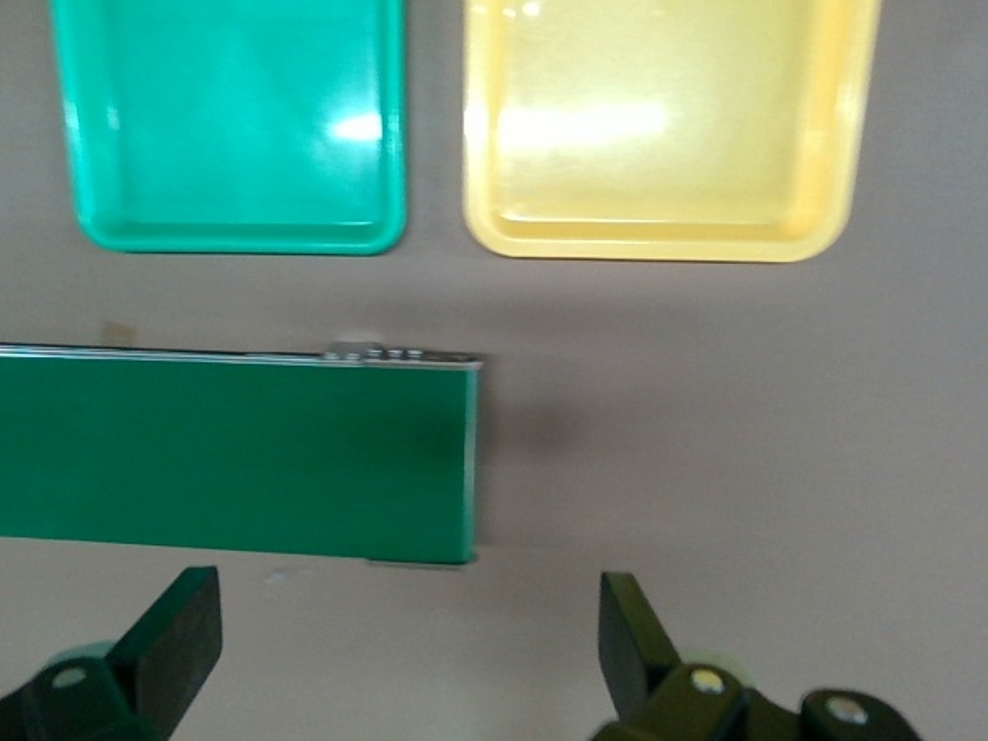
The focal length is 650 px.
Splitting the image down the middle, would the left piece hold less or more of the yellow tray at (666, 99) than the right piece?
less
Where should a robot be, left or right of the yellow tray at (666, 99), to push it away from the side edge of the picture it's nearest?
right
